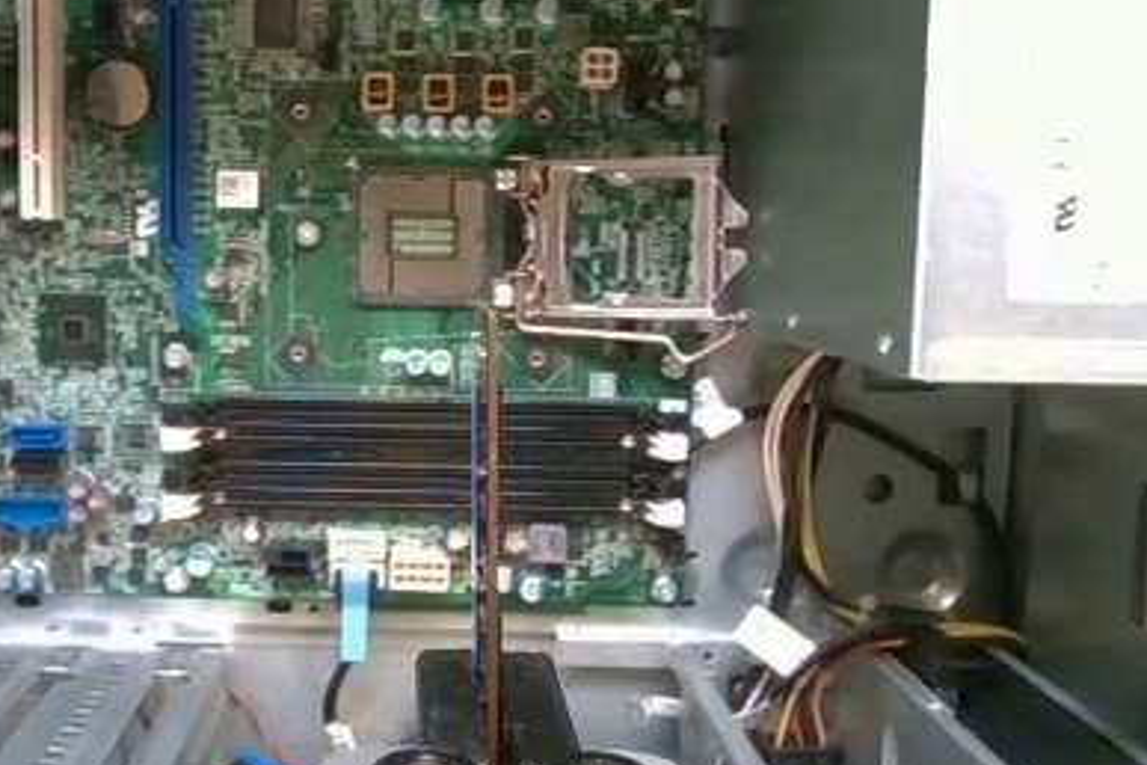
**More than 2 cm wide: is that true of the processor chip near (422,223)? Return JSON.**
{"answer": true}

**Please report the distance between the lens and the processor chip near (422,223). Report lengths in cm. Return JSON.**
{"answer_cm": 36.5}

